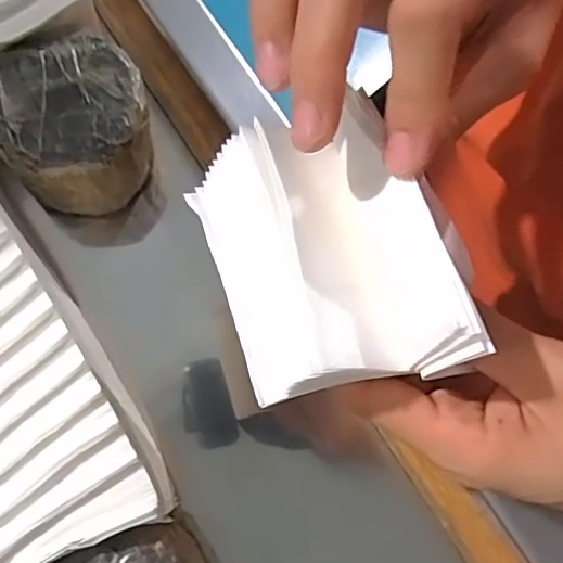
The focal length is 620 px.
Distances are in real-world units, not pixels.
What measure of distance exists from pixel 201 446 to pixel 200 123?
1.519ft

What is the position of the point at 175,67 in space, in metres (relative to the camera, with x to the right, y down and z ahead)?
(-0.068, -0.133, 0.376)

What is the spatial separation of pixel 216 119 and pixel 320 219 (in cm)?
18.2

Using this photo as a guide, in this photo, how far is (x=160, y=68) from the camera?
0.373m

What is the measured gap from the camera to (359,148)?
0.209 m

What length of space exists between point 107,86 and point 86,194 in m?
0.061

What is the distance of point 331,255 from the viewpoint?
0.722 feet

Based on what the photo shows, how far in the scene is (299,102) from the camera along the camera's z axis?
18.1 centimetres

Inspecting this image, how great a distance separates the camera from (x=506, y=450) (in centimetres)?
22.4

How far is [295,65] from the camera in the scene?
178 mm

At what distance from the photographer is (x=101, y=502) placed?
26.5 centimetres

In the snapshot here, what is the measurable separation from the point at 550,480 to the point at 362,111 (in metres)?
0.139

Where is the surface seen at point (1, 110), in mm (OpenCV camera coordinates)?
(-148, -90, 309)

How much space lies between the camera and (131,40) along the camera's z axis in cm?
37.6

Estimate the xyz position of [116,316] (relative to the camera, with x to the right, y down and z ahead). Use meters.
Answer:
(-0.198, 0.040, 0.720)

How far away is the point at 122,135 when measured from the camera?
316 millimetres
